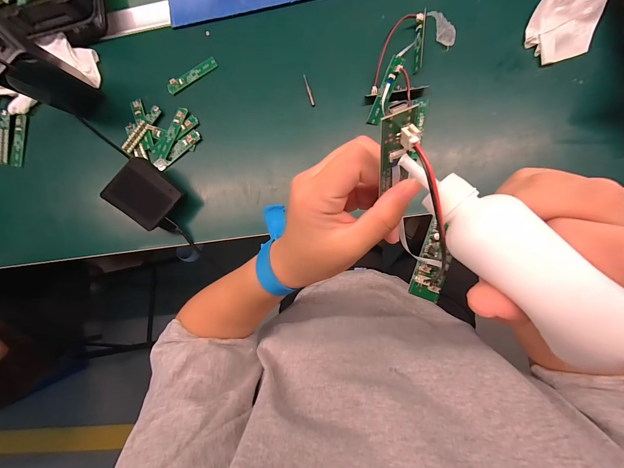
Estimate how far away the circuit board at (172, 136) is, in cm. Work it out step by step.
Endpoints: (186, 108), (156, 158)
Physical span ≈ 8.9 cm
Apparent span = √((186 − 156)² + (158 − 108)²) = 58 px
Focal length ≈ 270 px
Depth = focal length × physical span ÷ apparent span = 270 × 8.9 ÷ 58 = 41.4 cm
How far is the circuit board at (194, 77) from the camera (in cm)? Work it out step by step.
Endpoints: (167, 90), (215, 60)
Physical span ≈ 8.7 cm
Apparent span = √((215 − 167)² + (90 − 60)²) = 57 px
Depth = focal length × physical span ÷ apparent span = 270 × 8.7 ÷ 57 = 41.2 cm
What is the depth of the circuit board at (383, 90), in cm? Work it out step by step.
Endpoints: (399, 56), (372, 125)
Physical span ≈ 10.0 cm
Apparent span = √((399 − 372)² + (125 − 56)²) = 74 px
Depth = focal length × physical span ÷ apparent span = 270 × 10.0 ÷ 74 = 36.5 cm
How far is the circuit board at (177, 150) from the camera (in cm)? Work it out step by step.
Endpoints: (155, 166), (200, 135)
Physical span ≈ 8.4 cm
Apparent span = √((200 − 155)² + (166 − 135)²) = 55 px
Depth = focal length × physical span ÷ apparent span = 270 × 8.4 ÷ 55 = 41.2 cm
